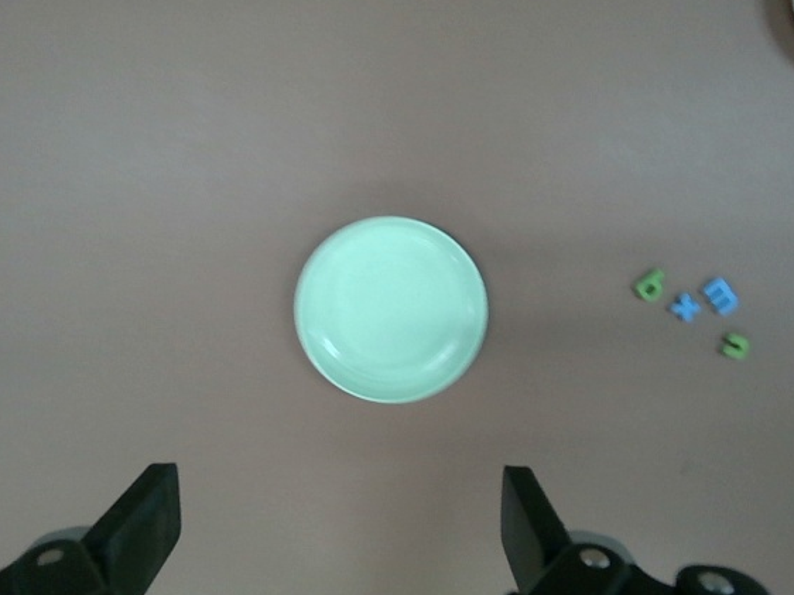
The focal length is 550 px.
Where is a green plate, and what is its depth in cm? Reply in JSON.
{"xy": [392, 307], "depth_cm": 59.7}
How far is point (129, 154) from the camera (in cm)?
57.0
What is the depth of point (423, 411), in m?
0.621
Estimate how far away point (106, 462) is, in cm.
62.7
